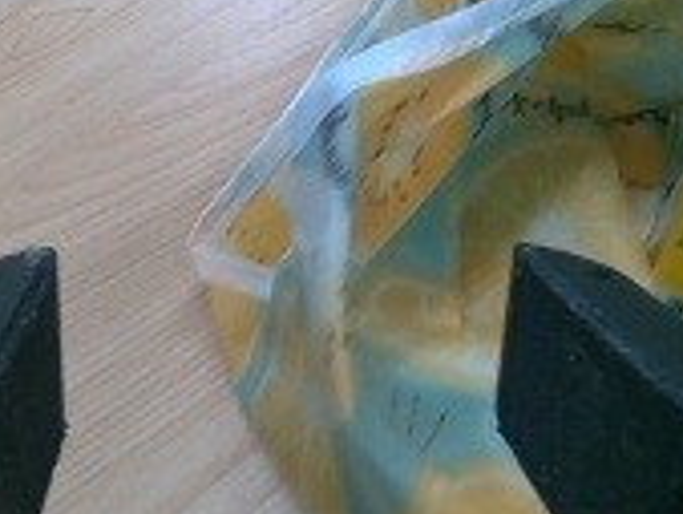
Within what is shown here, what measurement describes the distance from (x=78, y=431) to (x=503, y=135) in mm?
121

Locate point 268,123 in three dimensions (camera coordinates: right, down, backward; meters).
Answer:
(-0.021, -0.038, -0.248)

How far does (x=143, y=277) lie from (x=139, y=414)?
38mm

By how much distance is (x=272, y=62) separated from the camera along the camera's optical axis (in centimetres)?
26.1

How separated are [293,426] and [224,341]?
0.104ft

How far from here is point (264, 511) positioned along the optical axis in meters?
0.19

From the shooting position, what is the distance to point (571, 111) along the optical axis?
22.1cm

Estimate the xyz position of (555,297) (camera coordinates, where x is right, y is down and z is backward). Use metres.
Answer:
(0.022, 0.004, -0.097)

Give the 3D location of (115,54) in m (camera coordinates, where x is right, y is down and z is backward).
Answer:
(-0.070, -0.063, -0.265)

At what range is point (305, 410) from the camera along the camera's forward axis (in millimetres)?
181

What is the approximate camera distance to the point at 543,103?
0.22m

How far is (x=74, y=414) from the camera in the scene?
19.9 cm

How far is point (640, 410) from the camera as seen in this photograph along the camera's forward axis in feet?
0.27

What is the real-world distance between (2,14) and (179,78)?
73 mm

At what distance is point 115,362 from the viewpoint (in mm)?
207

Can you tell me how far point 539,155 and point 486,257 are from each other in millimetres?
29

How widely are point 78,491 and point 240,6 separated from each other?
0.522 ft

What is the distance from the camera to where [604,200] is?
0.21 m

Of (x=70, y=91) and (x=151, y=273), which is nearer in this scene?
(x=151, y=273)
